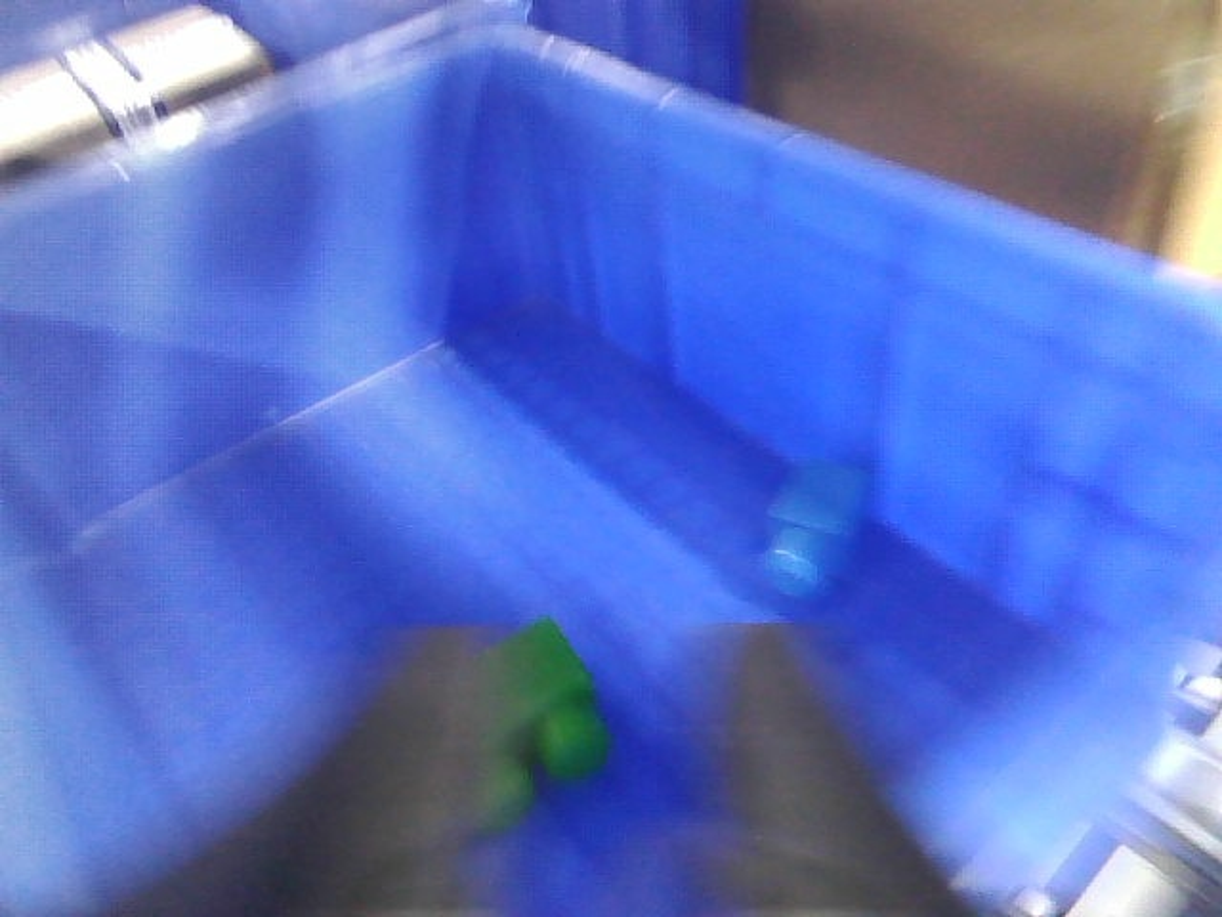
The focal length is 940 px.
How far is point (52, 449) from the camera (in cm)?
44.4
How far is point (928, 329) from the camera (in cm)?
34.9
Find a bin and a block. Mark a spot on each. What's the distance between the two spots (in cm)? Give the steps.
Bin: at (802, 289), depth ≈ 38.8 cm
Block: at (812, 520), depth ≈ 38.8 cm
Gap in the image plane ≈ 9.5 cm
Depth gap = 38.8 - 38.8 = 0.0 cm
Straight-line distance = √(gap in the image plane² + depth gap²) = √(9.5² + 0.0²) = 9.5 cm
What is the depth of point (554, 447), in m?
0.48
